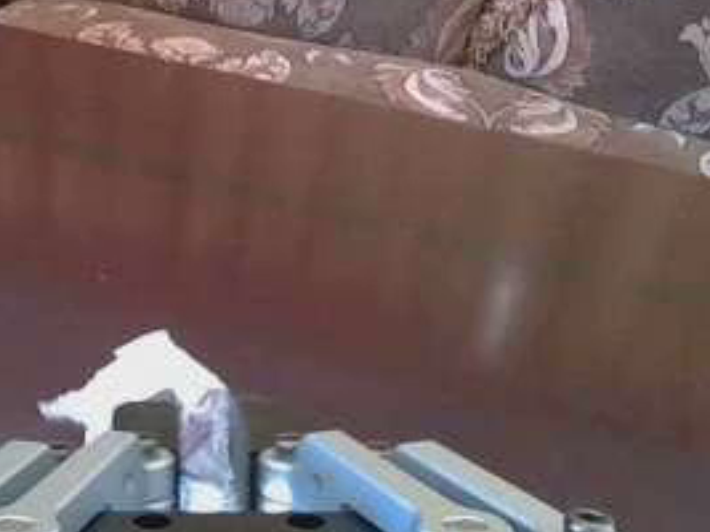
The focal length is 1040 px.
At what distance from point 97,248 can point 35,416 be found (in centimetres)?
6.5

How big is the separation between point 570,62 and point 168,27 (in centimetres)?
47.6

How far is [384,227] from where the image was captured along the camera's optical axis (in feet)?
1.061

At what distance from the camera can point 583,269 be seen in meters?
0.321

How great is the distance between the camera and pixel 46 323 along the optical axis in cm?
26.4

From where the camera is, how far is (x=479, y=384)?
0.902 ft

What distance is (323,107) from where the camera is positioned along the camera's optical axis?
0.377 metres

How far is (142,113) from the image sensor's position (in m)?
0.355

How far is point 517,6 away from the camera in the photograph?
4.144ft

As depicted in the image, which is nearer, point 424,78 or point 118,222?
point 118,222

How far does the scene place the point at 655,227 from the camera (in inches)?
13.59

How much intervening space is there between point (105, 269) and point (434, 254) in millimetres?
97

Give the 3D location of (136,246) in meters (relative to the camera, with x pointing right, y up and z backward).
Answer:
(-0.063, 0.006, -0.296)

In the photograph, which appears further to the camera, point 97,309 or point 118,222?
point 118,222

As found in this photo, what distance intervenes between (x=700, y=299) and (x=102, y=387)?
172 millimetres

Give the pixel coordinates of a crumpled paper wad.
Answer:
(126, 379)

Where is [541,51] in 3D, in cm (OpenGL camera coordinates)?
(21.3, 25.2, -126.0)
